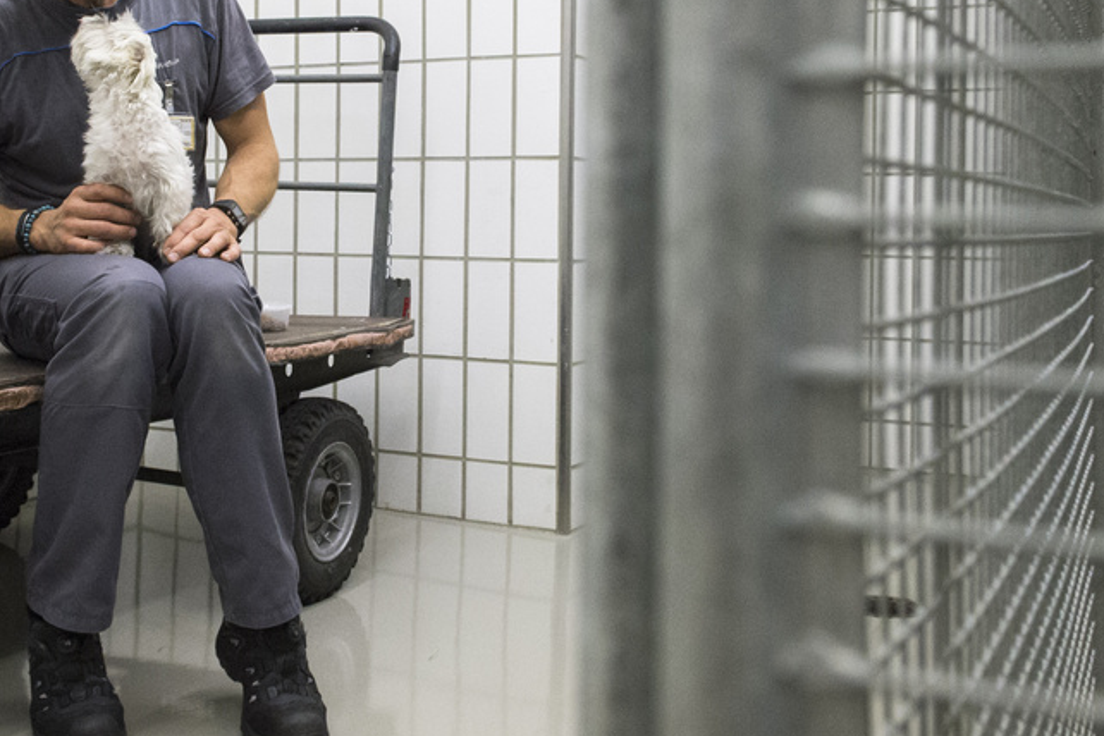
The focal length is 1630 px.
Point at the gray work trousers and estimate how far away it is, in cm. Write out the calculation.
Location: (114, 410)
Opposite edges: (83, 253), (245, 625)
Span in the image = √((245 − 83)² + (625 − 253)²) = 406 px
Real span ≈ 53.8 cm
Depth = focal length × real span / span in the image = 1630 × 53.8 / 406 = 216.0 cm
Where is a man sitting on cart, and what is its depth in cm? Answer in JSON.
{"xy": [124, 296], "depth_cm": 217.1}
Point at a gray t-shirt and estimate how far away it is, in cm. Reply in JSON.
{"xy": [45, 93], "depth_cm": 241.9}
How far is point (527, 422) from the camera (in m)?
3.32
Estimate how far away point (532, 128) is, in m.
3.30
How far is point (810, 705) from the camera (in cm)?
67.2
